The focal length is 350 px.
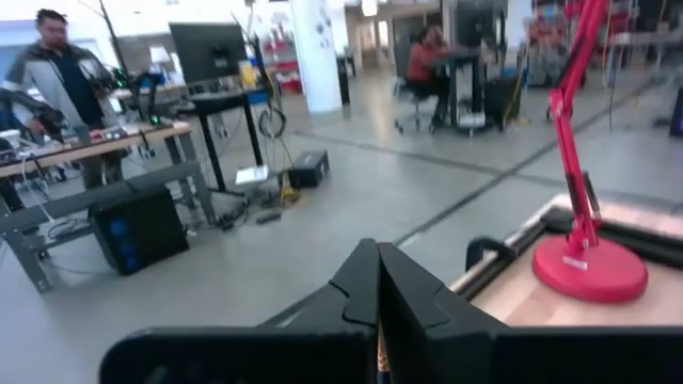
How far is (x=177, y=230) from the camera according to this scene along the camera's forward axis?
2.449m

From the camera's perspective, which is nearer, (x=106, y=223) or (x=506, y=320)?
(x=506, y=320)

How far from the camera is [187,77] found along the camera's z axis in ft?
8.285

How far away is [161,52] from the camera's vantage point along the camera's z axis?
15.867ft

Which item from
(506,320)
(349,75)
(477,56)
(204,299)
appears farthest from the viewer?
(349,75)

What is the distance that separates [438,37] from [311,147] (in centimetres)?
206.6

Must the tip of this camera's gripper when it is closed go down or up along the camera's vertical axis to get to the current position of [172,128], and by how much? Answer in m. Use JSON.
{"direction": "up", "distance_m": 0.492}

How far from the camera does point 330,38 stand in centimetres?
574.5

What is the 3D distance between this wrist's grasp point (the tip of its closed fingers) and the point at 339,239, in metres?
2.300

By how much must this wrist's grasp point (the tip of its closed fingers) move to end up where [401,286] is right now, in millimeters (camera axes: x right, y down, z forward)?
(2, 1, -34)

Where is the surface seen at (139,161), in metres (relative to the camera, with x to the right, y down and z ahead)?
(-2.064, -0.339, 3.452)

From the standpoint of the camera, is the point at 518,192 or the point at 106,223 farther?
the point at 518,192

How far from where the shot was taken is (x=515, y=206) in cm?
244.9

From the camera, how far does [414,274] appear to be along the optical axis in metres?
0.080

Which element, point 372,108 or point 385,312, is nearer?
point 385,312

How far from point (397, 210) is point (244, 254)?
3.817 feet

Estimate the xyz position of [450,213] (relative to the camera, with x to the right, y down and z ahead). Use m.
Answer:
(0.765, 0.134, 2.485)

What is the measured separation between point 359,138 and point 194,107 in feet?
7.480

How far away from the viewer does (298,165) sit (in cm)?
331.4

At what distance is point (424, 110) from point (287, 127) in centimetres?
219.2

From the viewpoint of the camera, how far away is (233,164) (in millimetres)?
3986

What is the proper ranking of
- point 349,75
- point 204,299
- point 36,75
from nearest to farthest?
point 204,299 → point 36,75 → point 349,75

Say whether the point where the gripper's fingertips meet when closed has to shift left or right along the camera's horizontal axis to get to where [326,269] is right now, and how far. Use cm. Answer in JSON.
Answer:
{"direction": "left", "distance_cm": 12.2}

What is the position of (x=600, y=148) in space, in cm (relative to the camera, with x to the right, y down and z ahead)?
(238.1, -43.3, 318.4)

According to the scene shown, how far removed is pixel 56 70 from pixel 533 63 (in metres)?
5.922

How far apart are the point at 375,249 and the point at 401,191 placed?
9.550ft

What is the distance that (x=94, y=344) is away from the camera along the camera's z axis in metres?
1.773
